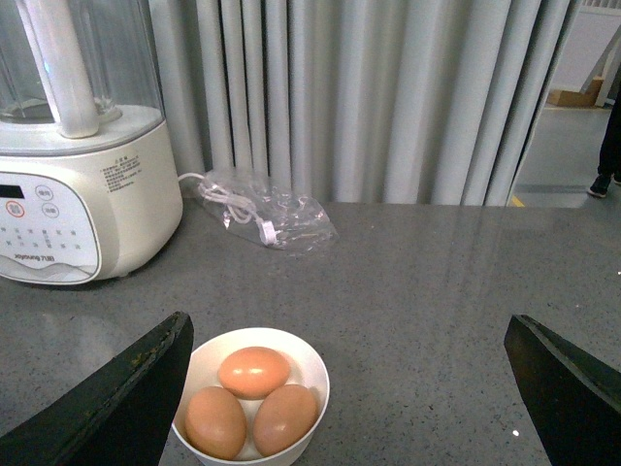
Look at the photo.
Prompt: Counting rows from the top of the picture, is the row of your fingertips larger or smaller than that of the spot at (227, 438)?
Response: smaller

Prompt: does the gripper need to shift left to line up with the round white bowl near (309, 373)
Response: yes

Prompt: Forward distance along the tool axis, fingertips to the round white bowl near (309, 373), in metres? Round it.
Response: 0.14 m

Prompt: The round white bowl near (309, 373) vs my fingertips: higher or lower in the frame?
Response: lower

